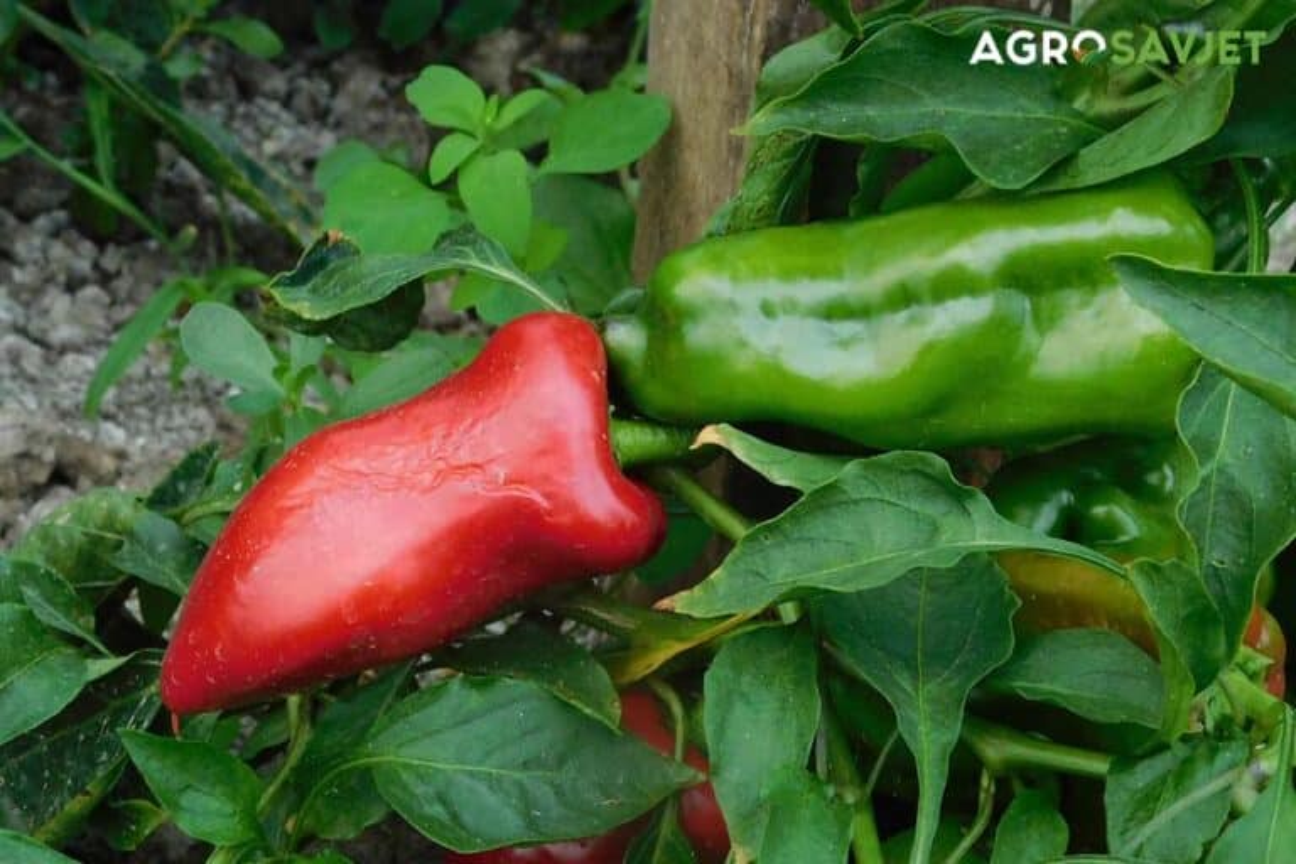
<question>Find the depth of the pepper leaf @ 864,535. Measure in meters.</question>
<answer>The camera is 0.639 meters from the pepper leaf @ 864,535.</answer>
<question>quick q: the green stem @ 1028,751 farther from cam than point 363,191? (Y/N)</question>
<answer>N.</answer>
<question>Find the depth of the green bell pepper @ 923,321. Measure in meters.</question>
<answer>About 0.710 meters from the camera.</answer>
<question>What is the distance between the camera and point 375,313, in meters?</question>
<answer>About 0.752 meters from the camera.</answer>
